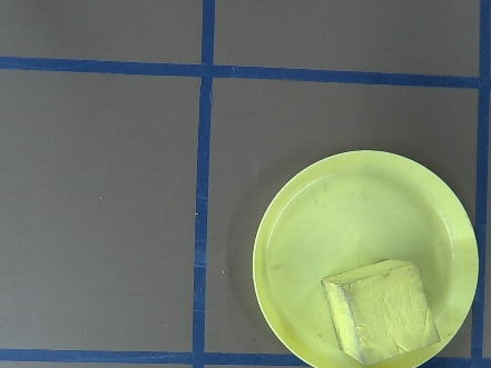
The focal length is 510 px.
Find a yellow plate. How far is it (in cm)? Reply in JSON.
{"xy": [357, 209], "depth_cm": 42.8}
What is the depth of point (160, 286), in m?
0.424
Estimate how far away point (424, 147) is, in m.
0.433
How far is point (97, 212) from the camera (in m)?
0.420
